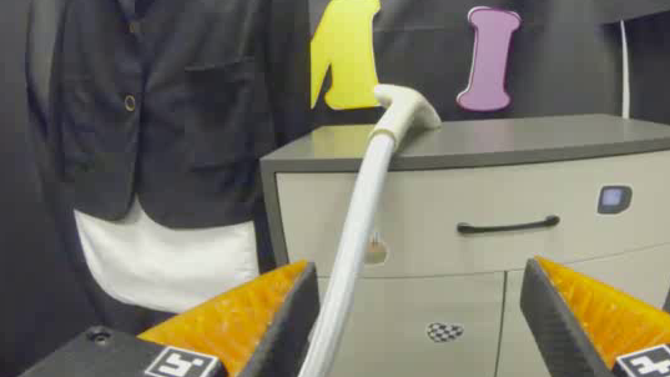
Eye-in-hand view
Which of the grey cabinet at (489, 239) or the white garment at (165, 265) is the shorter distance from the camera? Reply in plain English. That would be the grey cabinet.
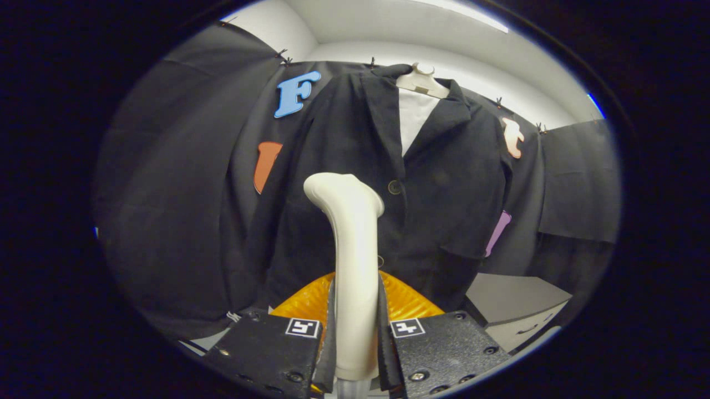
Which of the dark jacket at (344, 166) or the steamer at (352, 260) is the shorter distance from the camera? Reply in plain English. That would be the steamer.
